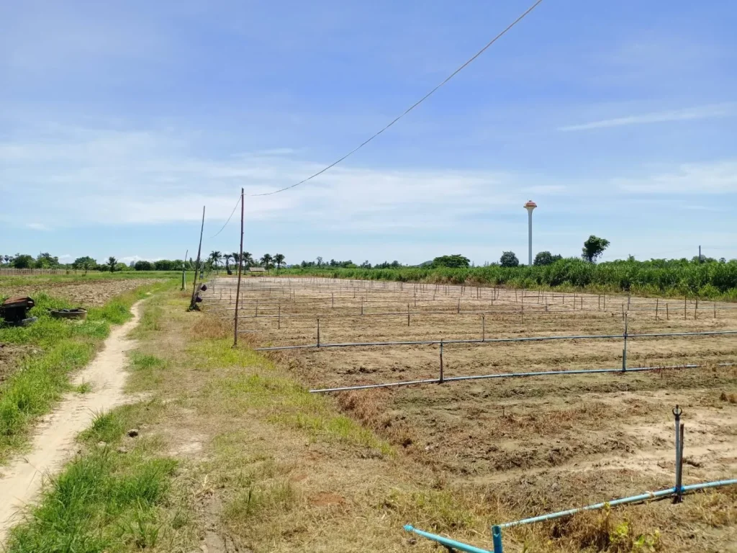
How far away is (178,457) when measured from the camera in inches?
258

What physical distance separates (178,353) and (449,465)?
9.71 m

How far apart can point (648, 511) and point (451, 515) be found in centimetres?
183

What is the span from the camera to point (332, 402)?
9.48 metres

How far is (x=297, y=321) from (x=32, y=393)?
14228mm

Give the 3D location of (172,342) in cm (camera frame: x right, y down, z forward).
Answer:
(-579, 194, 1628)

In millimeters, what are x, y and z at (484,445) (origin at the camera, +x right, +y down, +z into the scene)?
(1471, 2149, 7023)

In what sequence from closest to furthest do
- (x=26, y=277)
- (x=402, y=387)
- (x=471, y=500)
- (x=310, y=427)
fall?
(x=471, y=500)
(x=310, y=427)
(x=402, y=387)
(x=26, y=277)

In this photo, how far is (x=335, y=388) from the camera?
1020 cm

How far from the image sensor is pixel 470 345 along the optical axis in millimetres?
15797

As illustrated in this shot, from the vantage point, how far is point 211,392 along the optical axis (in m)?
9.69

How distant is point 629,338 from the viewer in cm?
1648

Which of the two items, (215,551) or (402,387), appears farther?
(402,387)

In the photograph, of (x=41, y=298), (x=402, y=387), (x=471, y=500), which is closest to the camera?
(x=471, y=500)

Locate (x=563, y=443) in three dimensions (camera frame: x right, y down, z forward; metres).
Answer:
(2.48, 2.13, 7.04)

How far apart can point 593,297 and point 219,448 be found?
118 feet

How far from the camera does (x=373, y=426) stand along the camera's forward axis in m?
8.16

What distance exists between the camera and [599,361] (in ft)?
42.8

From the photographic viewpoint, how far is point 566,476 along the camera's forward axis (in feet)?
19.7

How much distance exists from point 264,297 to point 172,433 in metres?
31.8

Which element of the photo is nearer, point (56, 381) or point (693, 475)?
point (693, 475)

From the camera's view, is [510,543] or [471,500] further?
[471,500]

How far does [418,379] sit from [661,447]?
194 inches
